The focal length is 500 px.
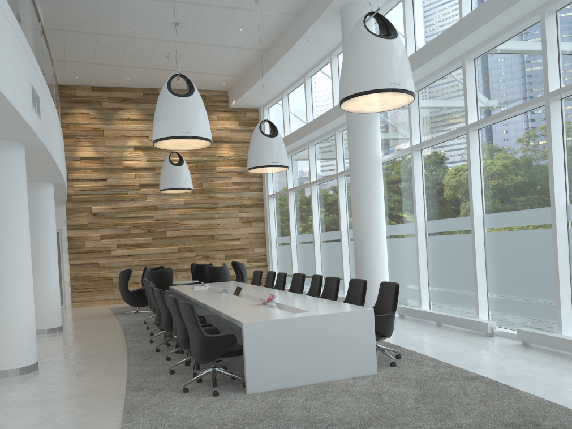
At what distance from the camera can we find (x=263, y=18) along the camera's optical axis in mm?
11777

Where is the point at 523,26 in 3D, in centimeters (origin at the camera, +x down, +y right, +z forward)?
(-248, 315, 686)

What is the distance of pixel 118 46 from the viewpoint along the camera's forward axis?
1284 cm

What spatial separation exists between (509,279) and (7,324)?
22.8ft

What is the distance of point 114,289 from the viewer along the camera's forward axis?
15253mm

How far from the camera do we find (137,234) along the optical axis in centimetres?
1563

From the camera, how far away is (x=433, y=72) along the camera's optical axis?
8.70m

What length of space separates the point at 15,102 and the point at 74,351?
4235 millimetres

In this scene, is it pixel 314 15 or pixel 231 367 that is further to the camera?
pixel 314 15

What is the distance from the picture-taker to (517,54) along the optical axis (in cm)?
708

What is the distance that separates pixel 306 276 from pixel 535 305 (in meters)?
8.31

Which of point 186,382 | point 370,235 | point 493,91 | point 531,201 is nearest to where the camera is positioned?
point 186,382

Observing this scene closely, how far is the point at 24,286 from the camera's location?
6.62m

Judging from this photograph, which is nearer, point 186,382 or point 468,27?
point 186,382

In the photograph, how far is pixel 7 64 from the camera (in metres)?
5.15

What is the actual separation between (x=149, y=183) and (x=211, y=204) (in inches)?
79.8

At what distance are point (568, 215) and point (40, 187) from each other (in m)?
9.35

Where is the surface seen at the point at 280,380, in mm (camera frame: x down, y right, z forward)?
(1715, -59, 5098)

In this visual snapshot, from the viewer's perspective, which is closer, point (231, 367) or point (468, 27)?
point (231, 367)

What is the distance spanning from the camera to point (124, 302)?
15.3 metres

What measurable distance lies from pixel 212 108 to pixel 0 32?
1176 cm

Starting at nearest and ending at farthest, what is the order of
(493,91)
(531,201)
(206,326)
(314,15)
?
1. (206,326)
2. (531,201)
3. (493,91)
4. (314,15)

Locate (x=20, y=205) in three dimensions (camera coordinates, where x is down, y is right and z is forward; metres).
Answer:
(-0.11, -3.54, 6.69)
